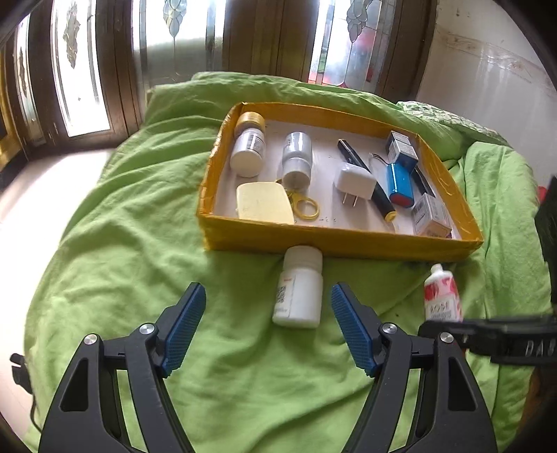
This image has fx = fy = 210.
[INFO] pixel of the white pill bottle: (x=299, y=289)
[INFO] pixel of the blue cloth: No blue cloth in view.
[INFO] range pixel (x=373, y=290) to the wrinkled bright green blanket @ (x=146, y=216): 20.8 cm.
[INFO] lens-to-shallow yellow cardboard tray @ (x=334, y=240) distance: 15.4 cm.
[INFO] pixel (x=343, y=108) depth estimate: 30.1 cm.
